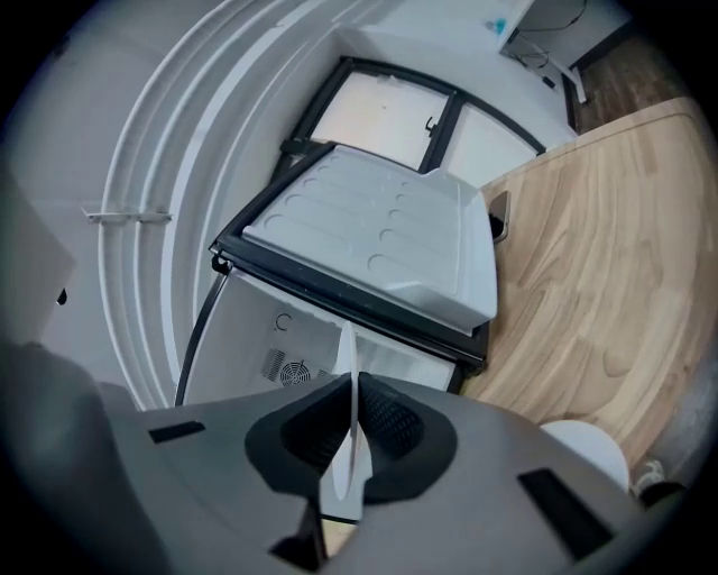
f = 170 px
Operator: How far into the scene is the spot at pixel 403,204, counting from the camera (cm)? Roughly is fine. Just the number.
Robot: 31
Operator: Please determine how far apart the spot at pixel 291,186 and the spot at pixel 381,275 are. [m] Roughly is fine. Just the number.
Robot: 0.25
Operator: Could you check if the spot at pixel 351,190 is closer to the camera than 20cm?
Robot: no
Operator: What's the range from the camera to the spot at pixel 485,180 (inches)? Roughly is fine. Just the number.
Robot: 33
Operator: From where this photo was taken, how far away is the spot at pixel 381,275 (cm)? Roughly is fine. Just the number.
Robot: 25
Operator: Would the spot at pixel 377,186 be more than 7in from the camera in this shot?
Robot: yes
